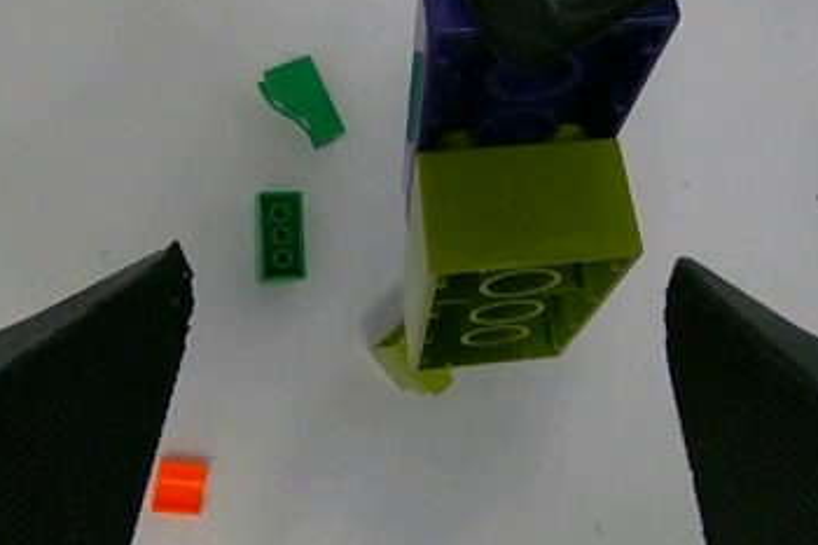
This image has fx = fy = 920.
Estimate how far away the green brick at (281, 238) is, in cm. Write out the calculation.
True size ≈ 3.1 cm
Endpoints: (281, 192), (281, 279)
Size in pixels = 279 - 192 = 87 px
Depth = focal length × true size / size in pixels = 920 × 3.1 / 87 = 32.8 cm
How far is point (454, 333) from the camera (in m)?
0.15
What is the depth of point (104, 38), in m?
0.33
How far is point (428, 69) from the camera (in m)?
0.12
